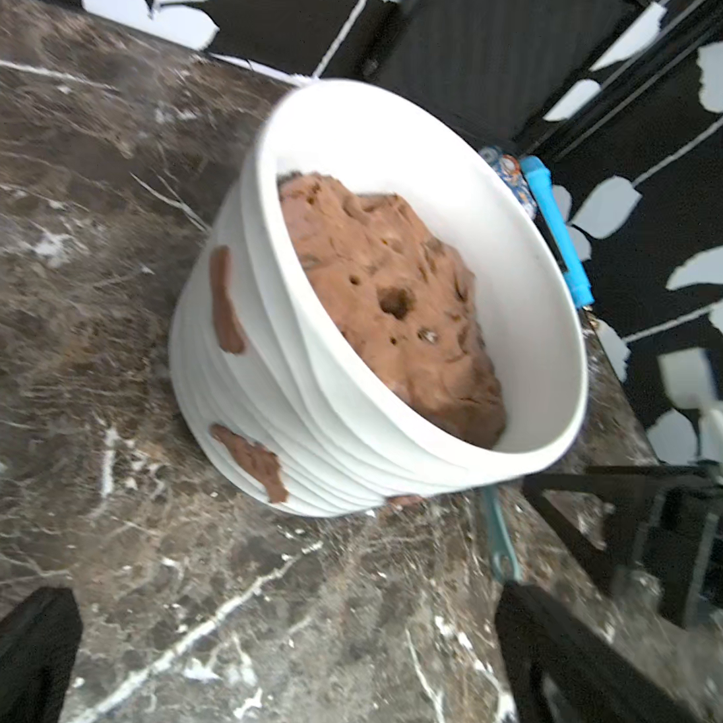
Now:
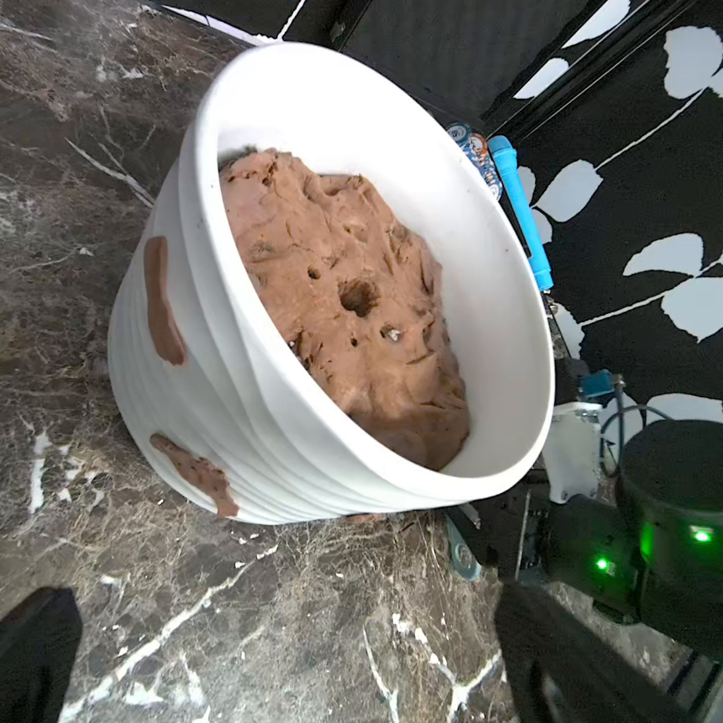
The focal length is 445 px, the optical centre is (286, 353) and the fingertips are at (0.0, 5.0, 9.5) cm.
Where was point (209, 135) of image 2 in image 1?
[267, 158]
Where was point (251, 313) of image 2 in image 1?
[307, 305]
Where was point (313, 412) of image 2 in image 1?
[364, 391]
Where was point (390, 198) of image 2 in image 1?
[423, 213]
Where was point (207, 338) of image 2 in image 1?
[267, 329]
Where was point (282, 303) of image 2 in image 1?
[327, 304]
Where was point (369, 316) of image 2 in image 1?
[406, 319]
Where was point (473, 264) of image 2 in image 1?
[505, 274]
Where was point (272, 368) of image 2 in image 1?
[326, 352]
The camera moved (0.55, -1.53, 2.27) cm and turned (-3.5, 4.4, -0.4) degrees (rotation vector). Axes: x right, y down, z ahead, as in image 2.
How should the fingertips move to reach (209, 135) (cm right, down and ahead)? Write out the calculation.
In image 1: (267, 158)
Lens distortion: small
With the camera's turn undone = (267, 158) rotated by (3.5, -4.4, 0.4) degrees = (233, 123)
Parallax in x = 233 - 209 = 24 px
Pixels from centre = 233 - 286 = -53 px
Depth = (focal length * move right - pixels from centre * move ahead) / parallax = (445 * 0.55 - (-53) * 2.27) / 24 = (244.75 - (-120.31)) / 24 = 365.06 / 24 = 15.2 cm
Right of the camera: about -2.6 cm
Down from the camera: about -7.0 cm
From the fingertips = (right, down, depth) - fingertips = (-2.6, -7.0, 15.2) - (0.0, 5.0, 9.5) = (-2.6, -12.0, 5.7) cm
Between the fingers? no
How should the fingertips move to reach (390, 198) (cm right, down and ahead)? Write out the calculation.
In image 1: (423, 213)
Lens distortion: small
With the camera's turn undone = (423, 213) rotated by (3.5, -4.4, 0.4) degrees = (390, 187)
Parallax in y = 187 - 198 = -11 px
Pixels from centre = 187 - 353 = -166 px
Depth = (focal length * move down - pixels from centre * move ahead) / parallax = (445 * (-1.53) - (-166) * 2.27) / (-11) = (-680.85 - (-376.82)) / (-11) = -304.03 / (-11) = 27.6 cm
Right of the camera: about 6.4 cm
Down from the camera: about -9.0 cm
From the fingertips = (right, down, depth) - fingertips = (6.4, -9.0, 27.6) - (0.0, 5.0, 9.5) = (6.4, -14.0, 18.1) cm
Between the fingers? no
